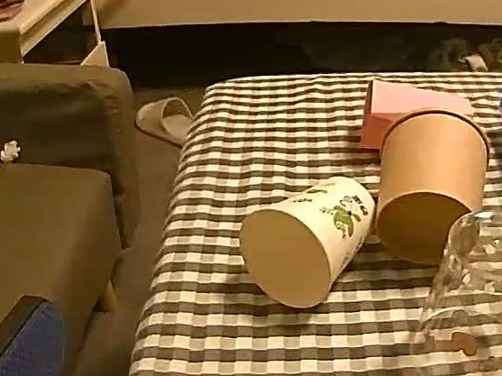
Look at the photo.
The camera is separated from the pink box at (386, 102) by 48.0 cm.
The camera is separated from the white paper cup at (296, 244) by 33.8 cm.
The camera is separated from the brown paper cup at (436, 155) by 37.8 cm.
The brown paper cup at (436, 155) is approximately 7.2 cm in width.
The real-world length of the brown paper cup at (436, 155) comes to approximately 11.4 cm.
